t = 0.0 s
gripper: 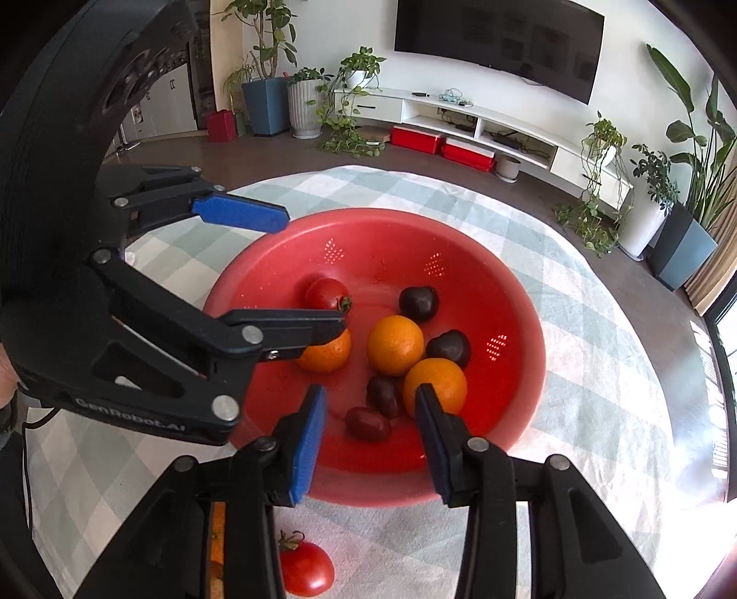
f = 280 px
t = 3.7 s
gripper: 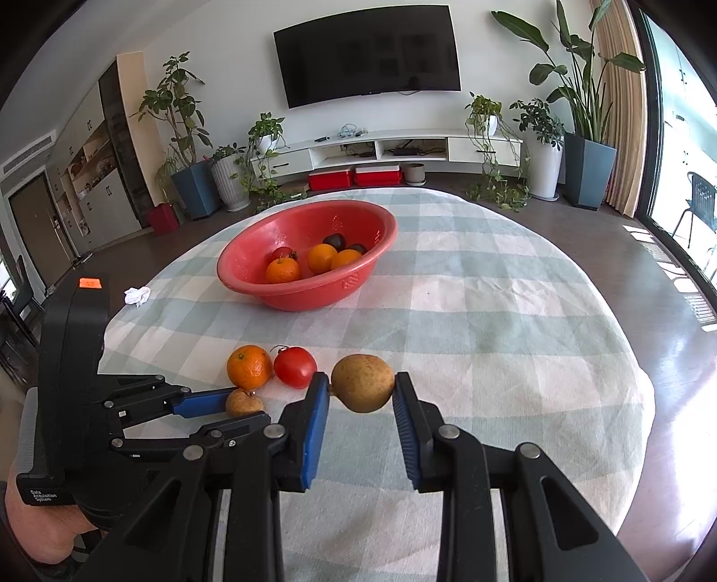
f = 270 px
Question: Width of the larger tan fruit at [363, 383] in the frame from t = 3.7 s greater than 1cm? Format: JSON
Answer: {"value": true}

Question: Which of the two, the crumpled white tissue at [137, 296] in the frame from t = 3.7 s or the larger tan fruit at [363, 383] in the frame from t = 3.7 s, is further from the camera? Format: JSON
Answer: {"value": "crumpled white tissue"}

